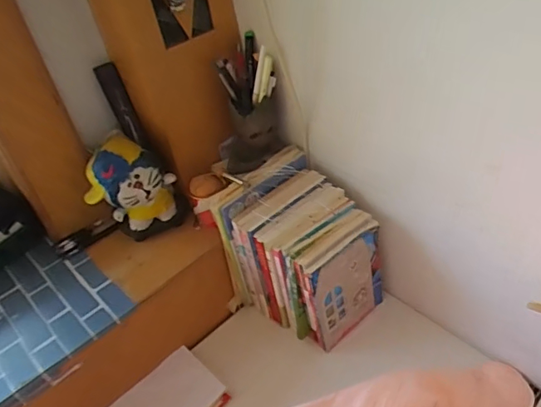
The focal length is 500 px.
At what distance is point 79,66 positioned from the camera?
0.906 meters

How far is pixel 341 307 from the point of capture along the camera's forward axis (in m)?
0.853

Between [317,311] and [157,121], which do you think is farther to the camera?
[157,121]

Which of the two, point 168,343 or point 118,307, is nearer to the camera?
point 118,307

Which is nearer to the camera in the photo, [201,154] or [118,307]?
[118,307]

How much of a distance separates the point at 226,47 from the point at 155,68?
4.83 inches

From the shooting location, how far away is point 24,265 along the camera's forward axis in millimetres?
928

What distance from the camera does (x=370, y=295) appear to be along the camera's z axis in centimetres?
89.7

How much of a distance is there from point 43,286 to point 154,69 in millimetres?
396

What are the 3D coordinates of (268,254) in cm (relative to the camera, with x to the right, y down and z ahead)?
(-0.1, 7.9, 80.4)

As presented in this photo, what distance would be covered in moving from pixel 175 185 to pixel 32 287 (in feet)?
0.919

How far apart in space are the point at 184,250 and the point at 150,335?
0.149 metres

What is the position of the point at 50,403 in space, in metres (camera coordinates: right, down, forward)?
(-0.314, 0.287, 0.790)

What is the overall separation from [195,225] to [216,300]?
0.474ft

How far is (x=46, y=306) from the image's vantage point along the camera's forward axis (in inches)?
33.00

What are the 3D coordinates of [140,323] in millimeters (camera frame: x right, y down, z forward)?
(-204, 191, 853)

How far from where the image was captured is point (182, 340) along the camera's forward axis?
93.7cm

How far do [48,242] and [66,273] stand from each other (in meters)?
0.092

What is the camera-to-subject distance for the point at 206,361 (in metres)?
0.941

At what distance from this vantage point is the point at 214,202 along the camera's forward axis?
0.836m

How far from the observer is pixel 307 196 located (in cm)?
84.6
